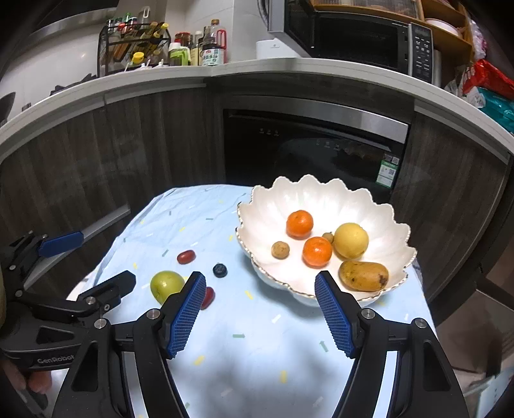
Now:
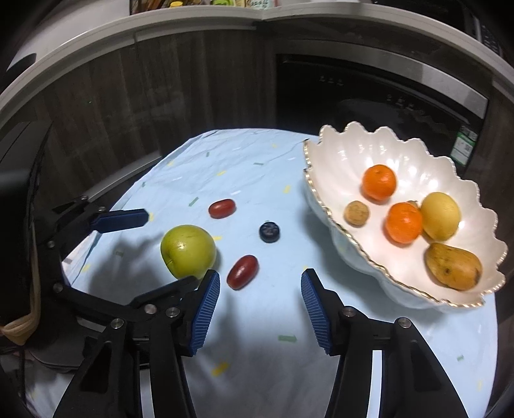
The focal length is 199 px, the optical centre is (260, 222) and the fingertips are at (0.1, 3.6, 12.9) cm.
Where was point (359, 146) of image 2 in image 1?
[285, 196]
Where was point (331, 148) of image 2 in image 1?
[261, 202]
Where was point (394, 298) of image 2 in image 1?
[306, 304]
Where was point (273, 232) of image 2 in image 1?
[222, 270]
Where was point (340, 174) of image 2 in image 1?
[269, 222]
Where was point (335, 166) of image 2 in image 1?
[265, 216]
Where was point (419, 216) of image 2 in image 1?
[328, 244]
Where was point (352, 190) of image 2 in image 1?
[280, 232]
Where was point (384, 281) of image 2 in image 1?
[294, 294]
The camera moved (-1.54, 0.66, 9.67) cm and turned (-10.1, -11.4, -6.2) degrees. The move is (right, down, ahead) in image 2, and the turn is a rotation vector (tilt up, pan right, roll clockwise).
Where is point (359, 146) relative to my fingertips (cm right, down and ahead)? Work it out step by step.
Match in image 1: (285, 196)
Lens distortion: too large to triangulate
Depth by eye ≈ 24.9 cm
Right of the camera ≈ 14.5 cm
Down from the camera ≈ -11.1 cm
Offset = (right, down, depth) - fingertips = (14.5, -11.1, 24.9) - (0.1, 3.6, 12.9) = (14.4, -14.7, 12.0) cm
Between the fingers? no
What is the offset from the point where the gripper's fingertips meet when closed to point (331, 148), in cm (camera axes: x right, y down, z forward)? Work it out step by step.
Match in image 1: (261, 202)
Lens distortion: too large to triangulate
Depth by eye ≈ 23.0 cm
Right of the camera ≈ 9.1 cm
Down from the camera ≈ -9.5 cm
Offset = (right, down, depth) - fingertips = (9.1, -9.5, 23.0) - (0.1, 3.6, 12.9) = (9.0, -13.1, 10.1) cm
Between the fingers? no
